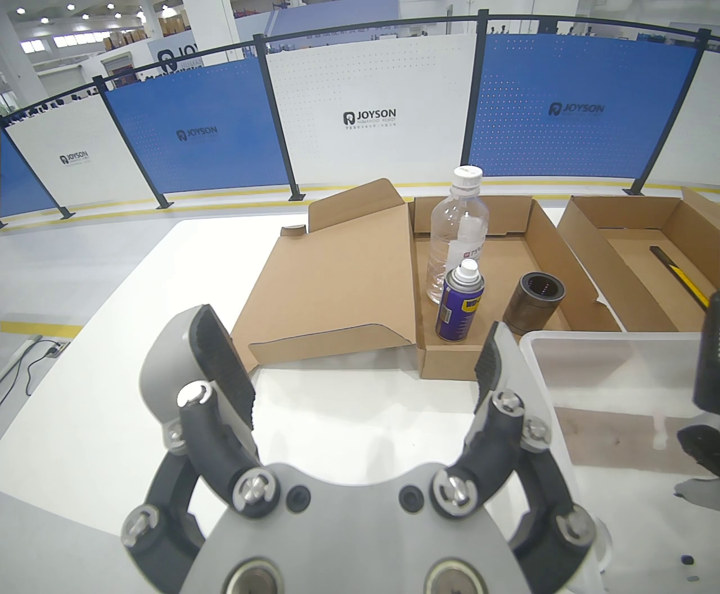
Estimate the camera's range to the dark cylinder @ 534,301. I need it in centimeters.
Maybe 30.6 cm.
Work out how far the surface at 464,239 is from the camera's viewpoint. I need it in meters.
Roughly 0.308 m.
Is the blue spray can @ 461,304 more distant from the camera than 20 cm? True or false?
True.
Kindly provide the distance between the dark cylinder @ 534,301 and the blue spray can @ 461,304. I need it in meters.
Roughly 0.088 m.
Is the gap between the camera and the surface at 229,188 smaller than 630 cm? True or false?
True.
